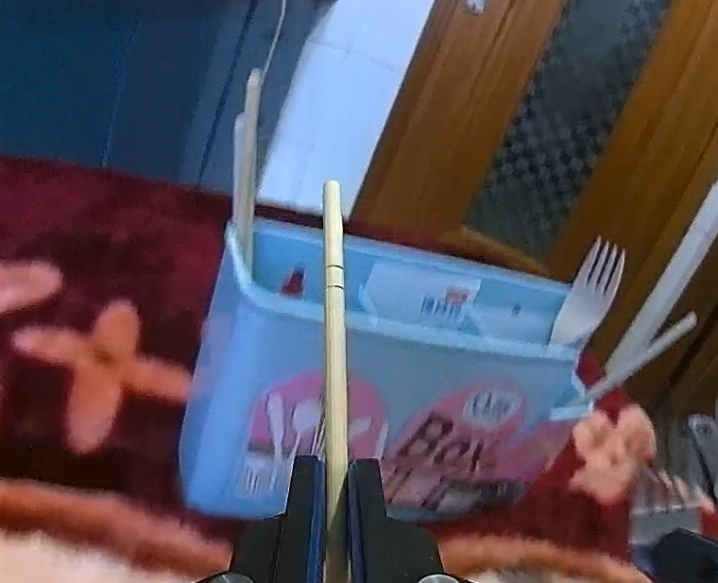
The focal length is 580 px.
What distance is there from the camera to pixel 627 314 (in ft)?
5.05

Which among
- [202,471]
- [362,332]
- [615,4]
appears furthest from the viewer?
[615,4]

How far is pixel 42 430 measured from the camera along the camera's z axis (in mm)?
226

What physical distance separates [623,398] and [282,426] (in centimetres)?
35.3

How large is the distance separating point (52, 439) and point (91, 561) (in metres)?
0.07

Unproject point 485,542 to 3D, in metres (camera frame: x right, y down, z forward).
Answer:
(0.064, 0.125, 0.268)

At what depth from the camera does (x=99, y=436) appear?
0.24m

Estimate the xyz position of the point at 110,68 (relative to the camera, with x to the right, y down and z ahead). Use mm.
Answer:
(-388, -356, 814)

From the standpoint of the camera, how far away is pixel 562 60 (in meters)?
1.32

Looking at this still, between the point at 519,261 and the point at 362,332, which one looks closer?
the point at 362,332

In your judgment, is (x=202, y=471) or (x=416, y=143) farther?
(x=416, y=143)

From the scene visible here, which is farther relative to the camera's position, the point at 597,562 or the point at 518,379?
the point at 597,562

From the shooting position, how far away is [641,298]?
4.962 feet

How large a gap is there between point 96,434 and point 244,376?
0.306ft

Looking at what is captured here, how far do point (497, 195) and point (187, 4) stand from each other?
921 millimetres

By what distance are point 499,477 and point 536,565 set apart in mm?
52

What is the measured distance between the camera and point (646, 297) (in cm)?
151.0

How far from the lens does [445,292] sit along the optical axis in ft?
0.91

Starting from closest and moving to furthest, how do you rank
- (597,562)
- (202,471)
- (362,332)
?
(362,332) → (202,471) → (597,562)

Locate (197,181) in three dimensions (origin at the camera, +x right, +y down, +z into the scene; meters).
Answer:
(-0.376, -0.259, 1.319)

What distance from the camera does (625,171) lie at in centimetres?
139.6

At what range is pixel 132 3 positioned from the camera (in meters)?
0.78

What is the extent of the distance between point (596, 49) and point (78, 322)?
4.573ft
